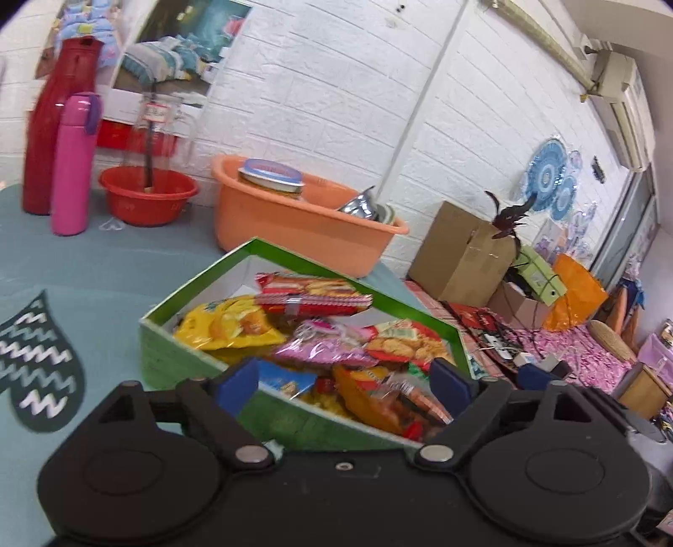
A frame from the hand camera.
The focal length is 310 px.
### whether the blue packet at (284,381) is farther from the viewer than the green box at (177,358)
yes

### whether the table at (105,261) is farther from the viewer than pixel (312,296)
yes

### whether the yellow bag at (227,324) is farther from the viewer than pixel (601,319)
no

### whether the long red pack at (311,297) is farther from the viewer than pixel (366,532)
yes

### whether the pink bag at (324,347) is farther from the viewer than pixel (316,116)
no

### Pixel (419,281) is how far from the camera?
roughly 0.866 m

